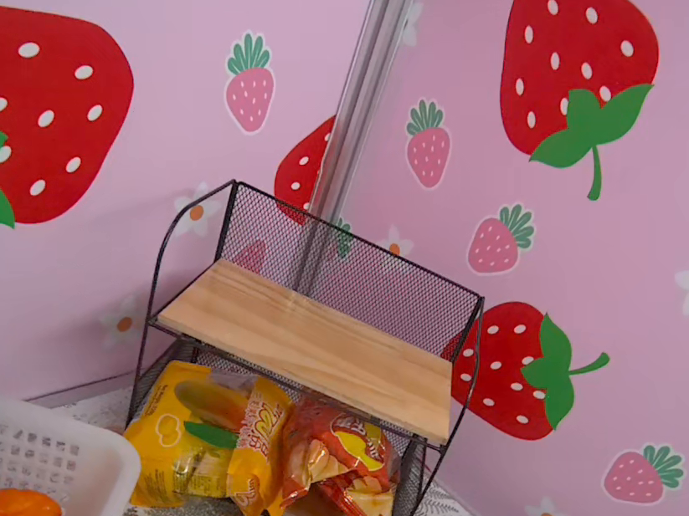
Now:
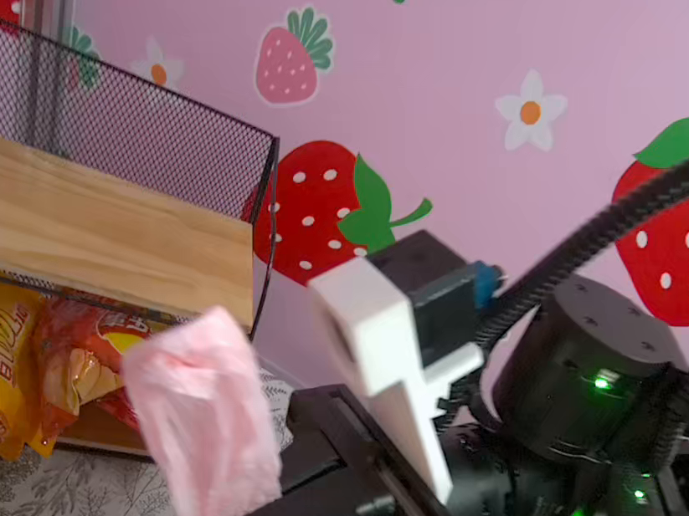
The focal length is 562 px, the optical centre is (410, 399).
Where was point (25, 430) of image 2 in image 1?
[268, 496]
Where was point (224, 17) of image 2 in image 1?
[451, 210]
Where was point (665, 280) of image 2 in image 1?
out of view
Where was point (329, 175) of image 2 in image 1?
[519, 329]
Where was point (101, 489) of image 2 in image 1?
out of view
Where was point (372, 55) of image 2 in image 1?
[566, 237]
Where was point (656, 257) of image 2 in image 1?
out of view
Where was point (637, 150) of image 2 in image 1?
out of view
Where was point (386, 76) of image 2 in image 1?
[576, 253]
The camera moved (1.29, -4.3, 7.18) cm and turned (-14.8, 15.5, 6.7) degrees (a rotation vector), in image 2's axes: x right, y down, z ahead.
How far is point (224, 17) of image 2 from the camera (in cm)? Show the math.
Same point in image 1: (451, 210)
Lens distortion: small, but non-square pixels can throw off triangulation
Estimated depth ≈ 54.8 cm
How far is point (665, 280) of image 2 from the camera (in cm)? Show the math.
Same point in image 1: out of view, so can't triangulate
Estimated depth ≈ 56.2 cm
